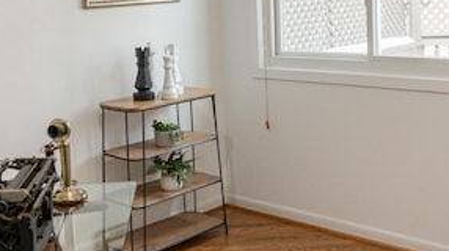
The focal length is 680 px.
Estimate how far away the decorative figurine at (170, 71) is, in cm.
377.5
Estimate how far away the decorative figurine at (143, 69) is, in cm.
370.1
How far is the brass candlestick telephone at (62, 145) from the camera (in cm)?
226.2
